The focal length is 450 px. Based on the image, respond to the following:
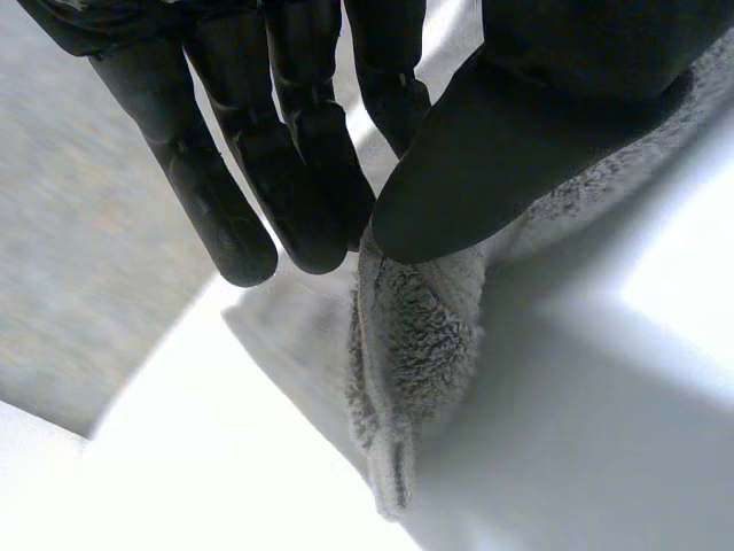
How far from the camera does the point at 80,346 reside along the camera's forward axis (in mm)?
590

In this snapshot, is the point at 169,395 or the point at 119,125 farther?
the point at 119,125

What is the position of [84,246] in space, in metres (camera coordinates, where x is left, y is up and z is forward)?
(0.362, 0.042, 0.570)

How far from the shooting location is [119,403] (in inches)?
24.47

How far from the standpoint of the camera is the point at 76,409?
60.1cm

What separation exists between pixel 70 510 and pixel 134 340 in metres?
0.218

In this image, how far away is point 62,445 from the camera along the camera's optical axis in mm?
539

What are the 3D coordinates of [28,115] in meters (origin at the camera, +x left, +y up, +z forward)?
(0.398, 0.192, 0.522)

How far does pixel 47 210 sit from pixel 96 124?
0.122 metres

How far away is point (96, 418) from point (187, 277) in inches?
8.99

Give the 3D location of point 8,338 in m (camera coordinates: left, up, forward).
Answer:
(0.448, -0.073, 0.556)

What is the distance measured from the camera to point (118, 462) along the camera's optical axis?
46.8 cm

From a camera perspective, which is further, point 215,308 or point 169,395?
point 215,308

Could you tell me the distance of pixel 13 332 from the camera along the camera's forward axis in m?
0.557

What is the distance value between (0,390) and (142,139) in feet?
1.199

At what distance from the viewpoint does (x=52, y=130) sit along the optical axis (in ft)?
1.752

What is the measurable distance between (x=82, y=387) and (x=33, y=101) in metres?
0.362

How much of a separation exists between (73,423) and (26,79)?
433 millimetres

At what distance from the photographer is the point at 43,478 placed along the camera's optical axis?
1.557 feet

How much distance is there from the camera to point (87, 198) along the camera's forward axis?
0.562m
